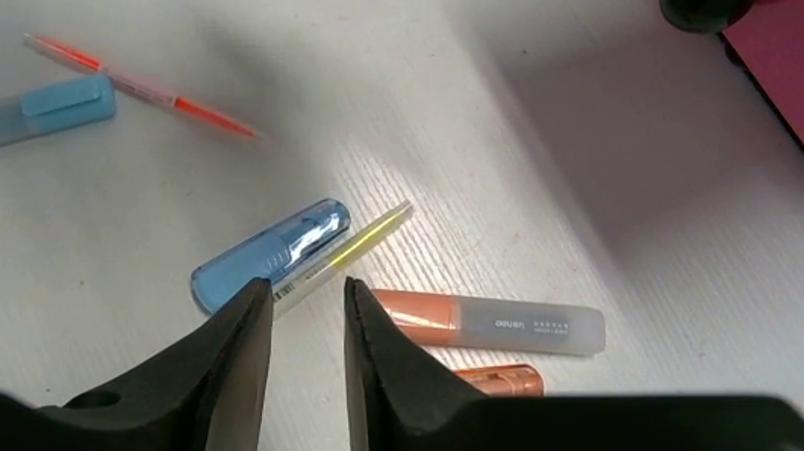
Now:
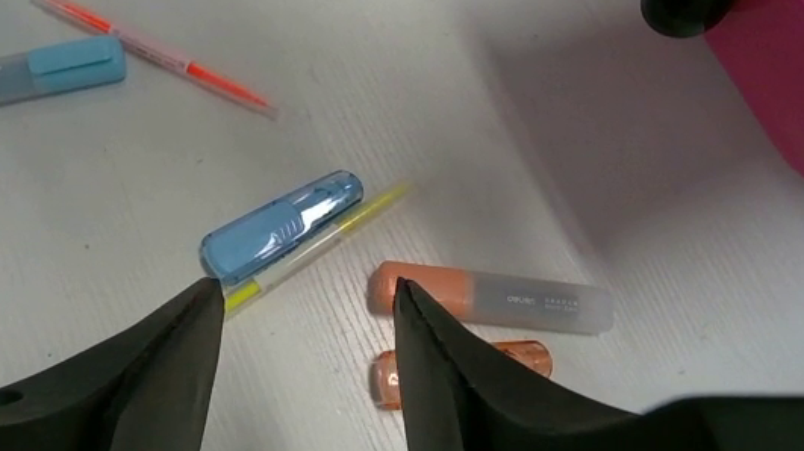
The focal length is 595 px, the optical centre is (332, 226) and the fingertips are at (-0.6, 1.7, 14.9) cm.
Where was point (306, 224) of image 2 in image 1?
[294, 255]
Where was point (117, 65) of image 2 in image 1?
[106, 103]
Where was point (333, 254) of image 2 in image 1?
[324, 286]
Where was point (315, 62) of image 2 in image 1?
[302, 89]
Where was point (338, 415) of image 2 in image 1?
[327, 442]
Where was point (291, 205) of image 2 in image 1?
[278, 236]
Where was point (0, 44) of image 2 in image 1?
out of view
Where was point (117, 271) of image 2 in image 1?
[111, 306]
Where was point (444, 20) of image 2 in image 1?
[431, 39]
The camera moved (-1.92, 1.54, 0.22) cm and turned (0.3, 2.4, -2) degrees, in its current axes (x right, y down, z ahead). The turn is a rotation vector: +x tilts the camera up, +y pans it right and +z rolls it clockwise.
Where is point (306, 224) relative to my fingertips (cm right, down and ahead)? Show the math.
In image 1: (294, 255)
Lens distortion: small
Without the rotation = (294, 255) rotated by (-0.3, -2.4, 2) degrees = (268, 256)
Shift in x = 268 − 306 = -38 px
Pixels from centre = 268 − 332 = -64 px
Depth = (focal length × move right − pixels from centre × move ahead) / shift = (595 × (-1.92) − (-64) × 0.22) / (-38) = (-1142.4 − (-14.08)) / (-38) = -1128.32 / (-38) = 29.7 cm
Right of the camera = (x − centre x) × depth / focal length = (306 − 332) × 29.7 / 595 = -1.3 cm
Down from the camera = (y − centre y) × depth / focal length = (224 − 226) × 29.7 / 595 = -0.1 cm
Offset = (right, down, depth) − fingertips = (-1.3, -0.1, 29.7) − (-0.6, 1.7, 14.9) = (-0.7, -1.8, 14.8) cm
If I closed now, would that point be between the fingertips? no
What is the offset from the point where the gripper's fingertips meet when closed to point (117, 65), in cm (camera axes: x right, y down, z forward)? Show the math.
In image 1: (106, 103)
Lens distortion: small
Without the rotation = (106, 103) rotated by (-0.3, -2.4, 2) degrees = (82, 96)
Shift in x = 82 − 117 = -35 px
Pixels from centre = 82 − 332 = -250 px
Depth = (focal length × move right − pixels from centre × move ahead) / shift = (595 × (-1.92) − (-250) × 0.22) / (-35) = (-1142.4 − (-55)) / (-35) = -1087.4 / (-35) = 31.1 cm
Right of the camera = (x − centre x) × depth / focal length = (117 − 332) × 31.1 / 595 = -11.2 cm
Down from the camera = (y − centre y) × depth / focal length = (65 − 226) × 31.1 / 595 = -8.4 cm
Offset = (right, down, depth) − fingertips = (-11.2, -8.4, 31.1) − (-0.6, 1.7, 14.9) = (-10.6, -10.1, 16.2) cm
If I closed now, would that point be between the fingertips? no
